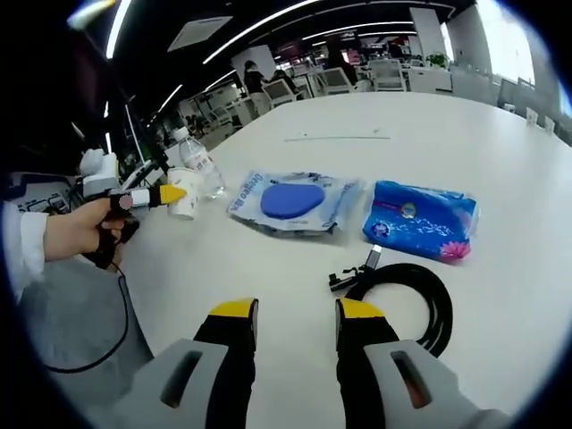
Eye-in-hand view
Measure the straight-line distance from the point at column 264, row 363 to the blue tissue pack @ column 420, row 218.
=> roughly 22.6cm
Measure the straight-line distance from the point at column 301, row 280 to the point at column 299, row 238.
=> roughly 6.0cm
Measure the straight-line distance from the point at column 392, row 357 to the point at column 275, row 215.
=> roughly 23.4cm
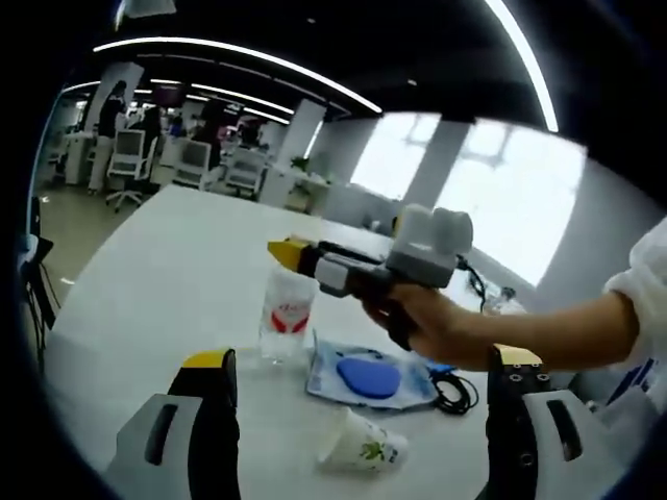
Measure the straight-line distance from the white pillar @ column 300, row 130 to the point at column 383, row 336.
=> roughly 560.4cm
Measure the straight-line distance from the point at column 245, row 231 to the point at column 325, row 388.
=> roughly 52.6cm
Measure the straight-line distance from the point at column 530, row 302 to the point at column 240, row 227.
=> roughly 258.6cm
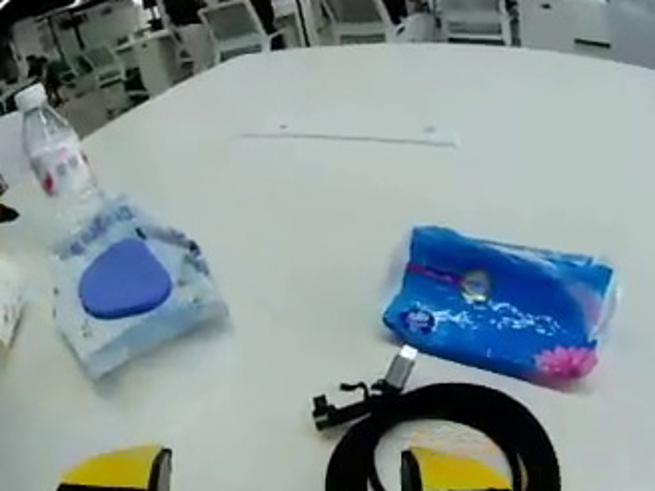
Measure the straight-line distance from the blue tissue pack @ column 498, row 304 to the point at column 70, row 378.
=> roughly 28.7cm
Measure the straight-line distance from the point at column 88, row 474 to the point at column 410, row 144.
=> roughly 43.6cm
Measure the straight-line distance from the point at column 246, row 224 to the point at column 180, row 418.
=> roughly 19.5cm
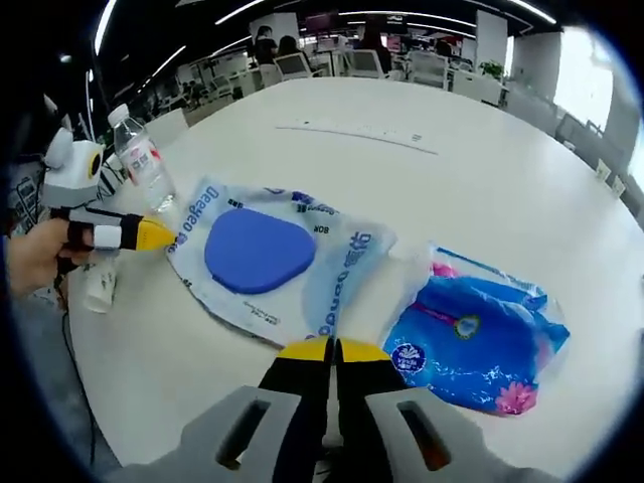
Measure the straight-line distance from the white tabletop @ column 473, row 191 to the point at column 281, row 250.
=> roughly 21.6cm
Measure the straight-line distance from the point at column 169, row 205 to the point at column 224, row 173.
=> roughly 10.0cm
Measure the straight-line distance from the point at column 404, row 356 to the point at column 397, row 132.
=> roughly 31.6cm
